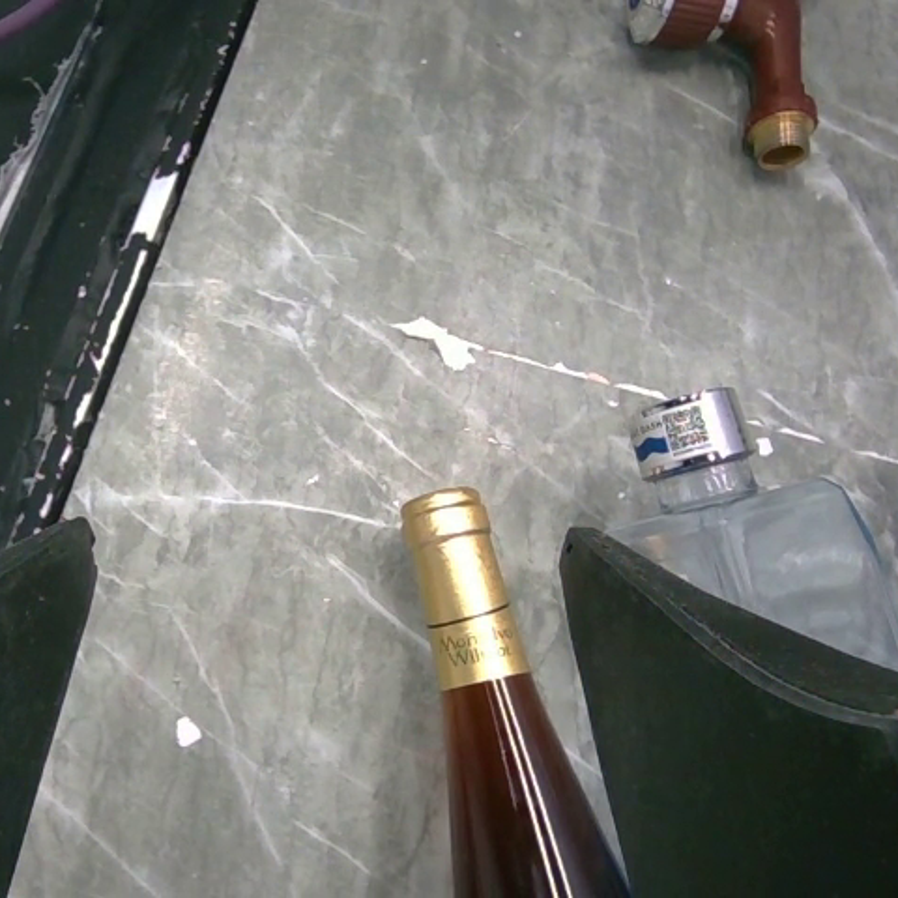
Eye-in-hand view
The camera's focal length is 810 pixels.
(1) In the left-right direction, how far is the amber wine bottle from the fingers?
A: left: 6 centimetres B: right: 6 centimetres
Solution: B
